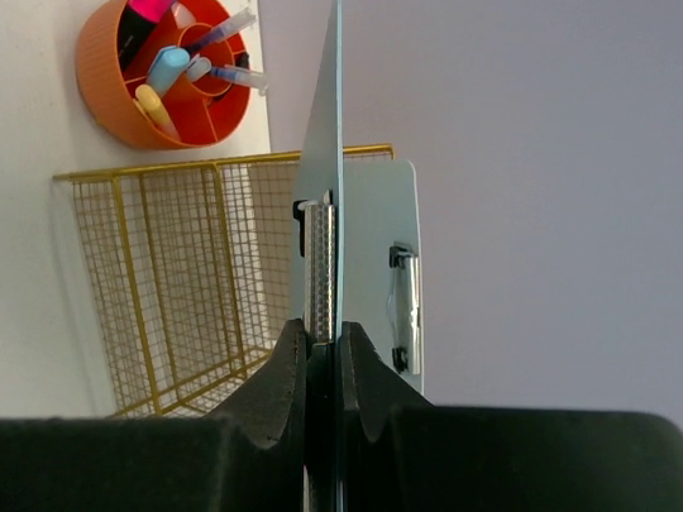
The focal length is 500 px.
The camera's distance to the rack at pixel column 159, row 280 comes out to 534 millimetres.
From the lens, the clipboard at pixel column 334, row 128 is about 140 millimetres away.
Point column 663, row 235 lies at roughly 427 millimetres from the camera.
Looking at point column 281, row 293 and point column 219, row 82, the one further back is point column 281, row 293.
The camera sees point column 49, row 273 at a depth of 451 millimetres.
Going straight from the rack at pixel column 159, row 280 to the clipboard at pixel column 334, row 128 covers 444 millimetres.
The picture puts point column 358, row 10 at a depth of 554 millimetres.
